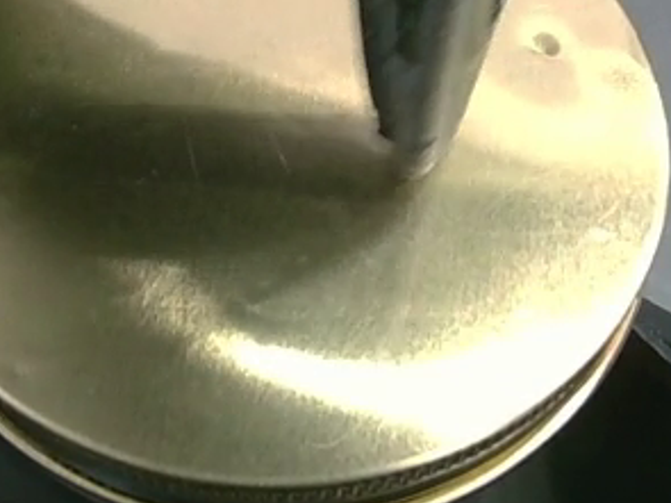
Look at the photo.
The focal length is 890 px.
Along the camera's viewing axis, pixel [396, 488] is 7.9 cm out.
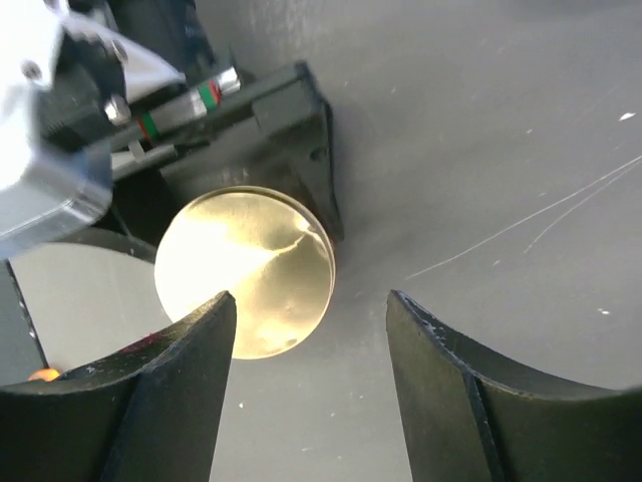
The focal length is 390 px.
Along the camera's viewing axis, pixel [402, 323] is 12.2 cm out.
